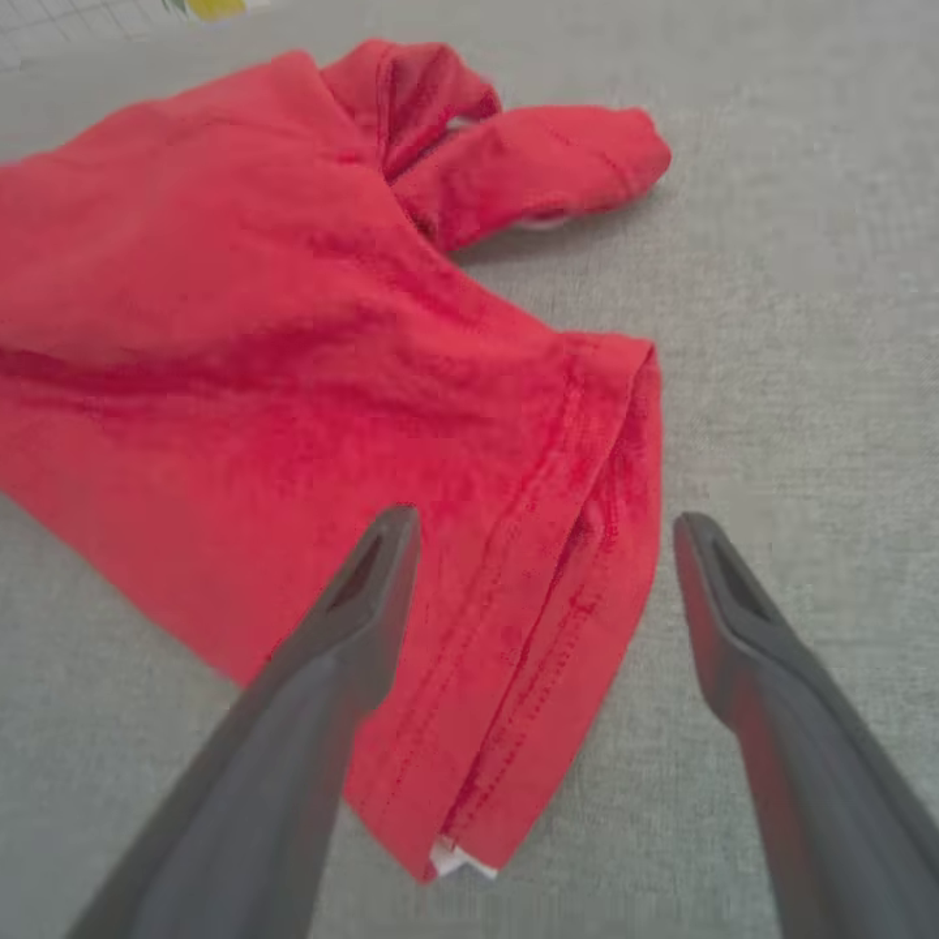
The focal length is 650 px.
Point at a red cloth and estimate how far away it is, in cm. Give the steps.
Position in the image: (183, 337)
Edge pixels: (143, 611), (500, 112)
Size in pixels = sqrt((500 - 143)^2 + (611 - 112)^2) = 614 px
Real size: about 17.6 cm
Depth = focal length * real size / size in pixels = 650 * 17.6 / 614 = 18.6 cm
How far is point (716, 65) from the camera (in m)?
0.243
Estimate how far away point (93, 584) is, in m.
0.193
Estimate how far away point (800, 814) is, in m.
0.064
